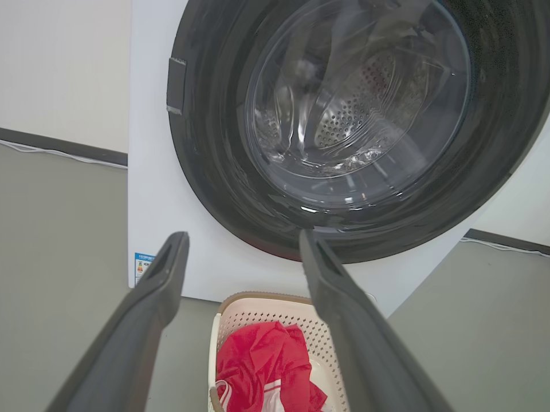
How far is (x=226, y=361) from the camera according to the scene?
0.500 metres

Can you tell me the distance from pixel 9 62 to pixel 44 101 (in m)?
0.126

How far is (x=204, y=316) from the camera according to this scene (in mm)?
611

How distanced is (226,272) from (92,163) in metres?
0.683

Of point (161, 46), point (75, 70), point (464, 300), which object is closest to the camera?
point (161, 46)

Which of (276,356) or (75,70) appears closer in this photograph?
(276,356)

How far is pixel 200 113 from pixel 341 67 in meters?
0.205

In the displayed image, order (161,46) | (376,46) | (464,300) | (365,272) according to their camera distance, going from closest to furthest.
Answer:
(161,46), (376,46), (365,272), (464,300)

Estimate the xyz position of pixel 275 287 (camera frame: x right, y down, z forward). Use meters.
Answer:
(-0.001, 0.173, 0.607)

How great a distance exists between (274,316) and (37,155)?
93.6cm

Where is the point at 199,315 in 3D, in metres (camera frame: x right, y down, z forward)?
(-0.166, 0.239, 0.610)

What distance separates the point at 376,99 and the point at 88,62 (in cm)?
75.1

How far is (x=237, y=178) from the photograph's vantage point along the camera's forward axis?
43.7 centimetres

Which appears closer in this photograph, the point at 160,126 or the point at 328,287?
the point at 328,287

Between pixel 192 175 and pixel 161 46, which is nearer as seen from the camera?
pixel 161 46

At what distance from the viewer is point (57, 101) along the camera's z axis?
0.766 meters

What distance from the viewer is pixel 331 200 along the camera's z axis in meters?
0.489

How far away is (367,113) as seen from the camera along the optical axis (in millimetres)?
441

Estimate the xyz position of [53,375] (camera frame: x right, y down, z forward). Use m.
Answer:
(-0.375, 0.291, 0.441)

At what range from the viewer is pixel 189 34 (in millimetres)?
300

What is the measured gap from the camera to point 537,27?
318 millimetres

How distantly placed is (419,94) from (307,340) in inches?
19.25

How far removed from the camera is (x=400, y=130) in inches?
17.92
